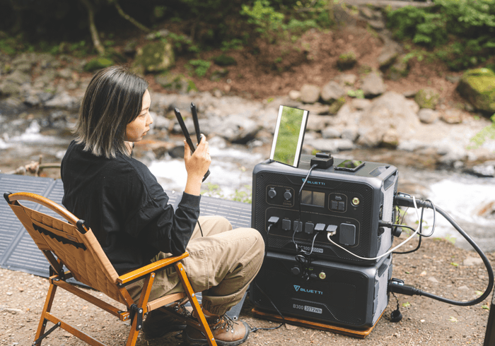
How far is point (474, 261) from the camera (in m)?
3.562
